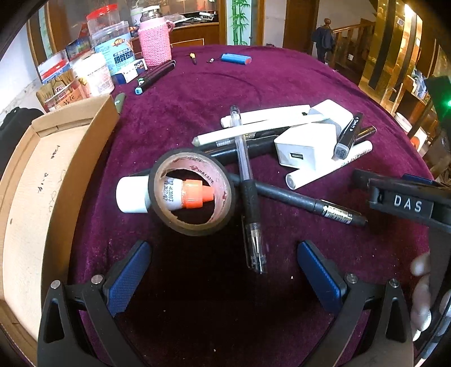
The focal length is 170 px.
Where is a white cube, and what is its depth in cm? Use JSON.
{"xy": [309, 144], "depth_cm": 11.6}
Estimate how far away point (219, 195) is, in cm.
11.8
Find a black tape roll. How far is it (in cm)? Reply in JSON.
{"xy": [191, 159], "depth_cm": 11.4}
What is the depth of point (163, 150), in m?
0.163
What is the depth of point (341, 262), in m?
0.100
